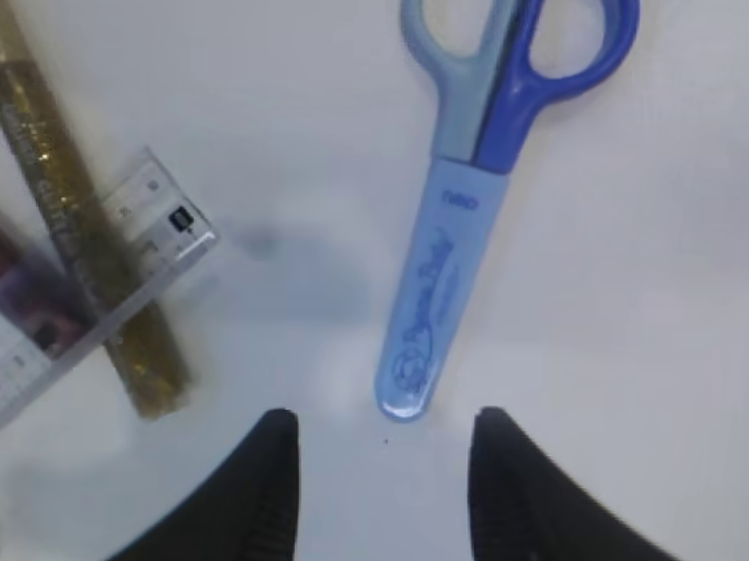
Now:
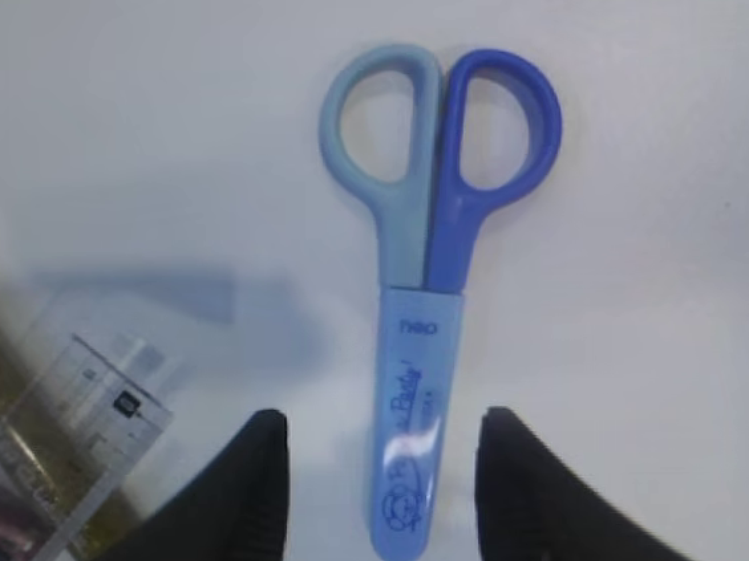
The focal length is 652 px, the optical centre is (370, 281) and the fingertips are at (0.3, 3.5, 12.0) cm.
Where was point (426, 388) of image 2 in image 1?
[455, 261]
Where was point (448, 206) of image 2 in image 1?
[510, 87]
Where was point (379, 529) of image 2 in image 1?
[385, 382]
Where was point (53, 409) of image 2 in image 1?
[117, 212]
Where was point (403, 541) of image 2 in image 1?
[404, 398]
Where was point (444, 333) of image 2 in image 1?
[483, 210]
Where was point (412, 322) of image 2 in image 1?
[454, 194]
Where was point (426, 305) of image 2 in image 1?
[471, 181]
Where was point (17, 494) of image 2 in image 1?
[70, 285]
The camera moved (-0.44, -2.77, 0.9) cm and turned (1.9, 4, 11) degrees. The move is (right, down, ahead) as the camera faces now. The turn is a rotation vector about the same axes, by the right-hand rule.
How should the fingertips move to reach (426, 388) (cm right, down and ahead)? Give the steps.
Match in image 1: (455, 261)
Lens distortion: small
Without the rotation = (455, 261) rotated by (-1.9, -4, -11) degrees = (406, 271)
Parallax in y = 271 − 388 = -117 px
Pixels from centre = 271 − 281 = -10 px
Depth = (focal length × move down − pixels from centre × move ahead) / parallax = (652 × (-2.77) − (-10) × 0.9) / (-117) = (-1806.04 − (-9)) / (-117) = -1797.04 / (-117) = 15.4 cm
Right of the camera = (x − centre x) × depth / focal length = (426 − 370) × 15.4 / 652 = 1.3 cm
Down from the camera = (y − centre y) × depth / focal length = (388 − 281) × 15.4 / 652 = 2.5 cm
Offset = (right, down, depth) − fingertips = (1.3, 2.5, 15.4) − (0.3, 3.5, 12.0) = (1.0, -1.0, 3.4) cm
Is that point where the fingertips would close? no
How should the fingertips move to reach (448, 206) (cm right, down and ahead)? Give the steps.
Match in image 1: (510, 87)
Lens distortion: small
Without the rotation = (510, 87) rotated by (-1.9, -4, -11) degrees = (426, 94)
Parallax in y = 94 − 206 = -112 px
Pixels from centre = 94 − 281 = -187 px
Depth = (focal length × move down − pixels from centre × move ahead) / parallax = (652 × (-2.77) − (-187) × 0.9) / (-112) = (-1806.04 − (-168.3)) / (-112) = -1637.74 / (-112) = 14.6 cm
Right of the camera = (x − centre x) × depth / focal length = (448 − 370) × 14.6 / 652 = 1.7 cm
Down from the camera = (y − centre y) × depth / focal length = (206 − 281) × 14.6 / 652 = -1.7 cm
Offset = (right, down, depth) − fingertips = (1.7, -1.7, 14.6) − (0.3, 3.5, 12.0) = (1.4, -5.2, 2.6) cm
Is that point where the fingertips would close? no
